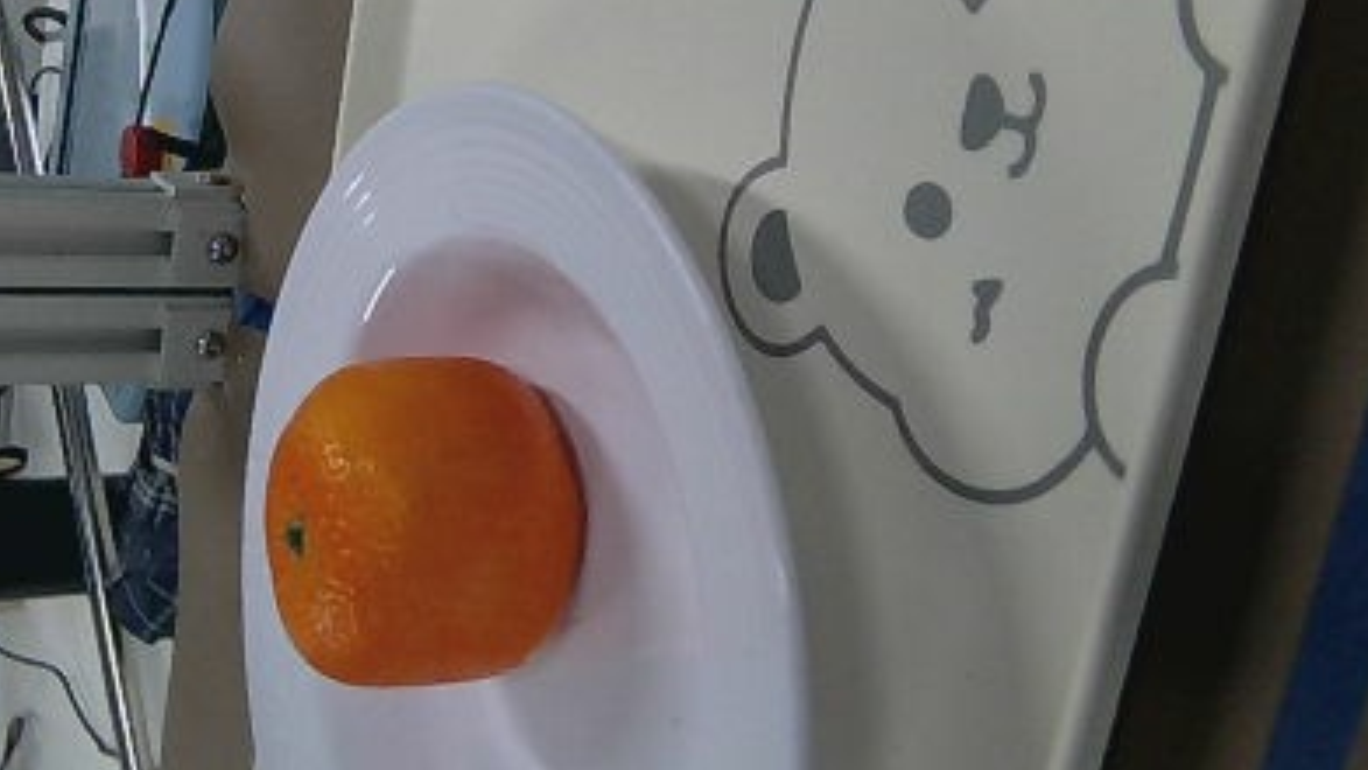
For my lab report, what is the width of the orange?
2.6 inches
